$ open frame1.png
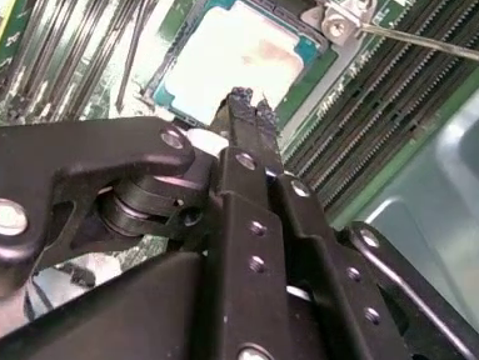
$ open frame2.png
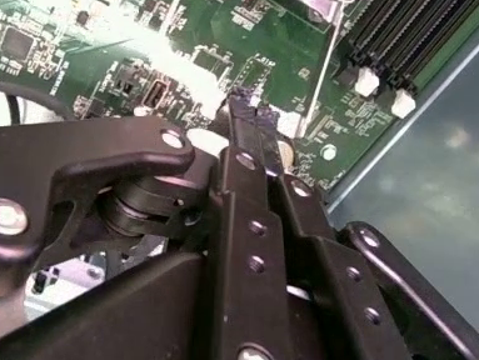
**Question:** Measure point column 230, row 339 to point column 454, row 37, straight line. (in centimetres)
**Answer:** 19.1 centimeters

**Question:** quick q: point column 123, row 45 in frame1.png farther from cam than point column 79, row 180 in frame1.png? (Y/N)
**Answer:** Y

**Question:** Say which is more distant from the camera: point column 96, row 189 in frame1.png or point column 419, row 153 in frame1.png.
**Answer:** Point column 419, row 153 in frame1.png

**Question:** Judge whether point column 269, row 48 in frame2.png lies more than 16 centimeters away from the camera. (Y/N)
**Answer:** Y

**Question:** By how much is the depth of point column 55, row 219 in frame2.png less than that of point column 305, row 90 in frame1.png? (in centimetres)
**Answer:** 10.9 centimeters

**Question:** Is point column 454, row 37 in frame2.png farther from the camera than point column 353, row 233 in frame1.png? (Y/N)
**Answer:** Y

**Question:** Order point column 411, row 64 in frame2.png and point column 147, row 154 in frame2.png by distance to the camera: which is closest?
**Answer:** Point column 147, row 154 in frame2.png

